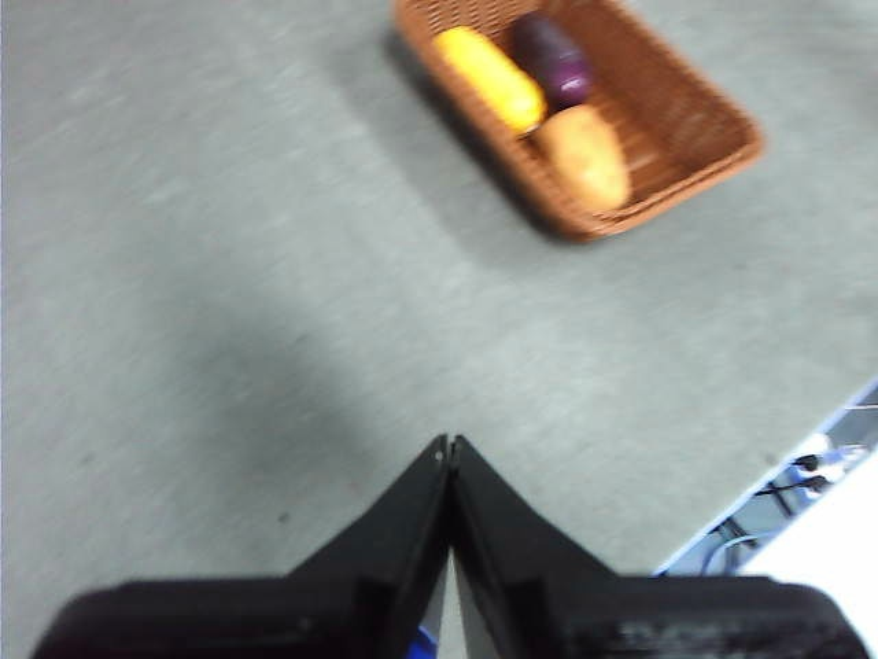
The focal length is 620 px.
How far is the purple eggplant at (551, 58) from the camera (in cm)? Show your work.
Physical span: about 4.6 cm
Edges: (531, 74), (572, 42)
Span in pixels = sqrt((572 - 531)^2 + (74 - 42)^2) = 52 px
Distance = focal length * physical span / span in pixels = 620 * 4.6 / 52 = 54.8 cm
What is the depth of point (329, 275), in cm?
45.6
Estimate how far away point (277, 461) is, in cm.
38.5
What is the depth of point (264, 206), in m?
0.482
